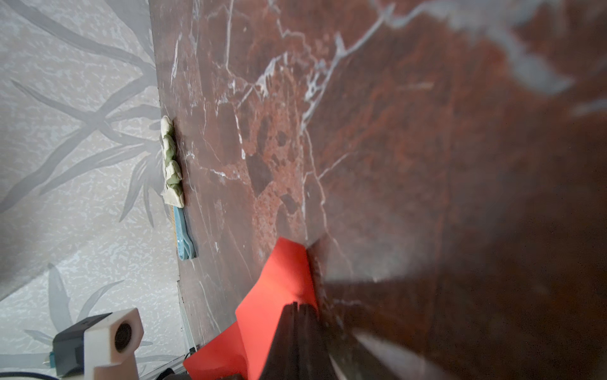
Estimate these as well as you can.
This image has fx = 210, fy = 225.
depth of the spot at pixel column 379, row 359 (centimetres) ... 6.9
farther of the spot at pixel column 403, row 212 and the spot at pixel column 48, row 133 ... spot at pixel column 48, row 133
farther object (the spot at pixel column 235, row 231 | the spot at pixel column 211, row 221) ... spot at pixel column 211, row 221
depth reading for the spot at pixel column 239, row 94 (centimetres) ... 13.0
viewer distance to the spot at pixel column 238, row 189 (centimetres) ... 14.9
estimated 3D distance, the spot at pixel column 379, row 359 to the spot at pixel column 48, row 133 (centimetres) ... 65.0
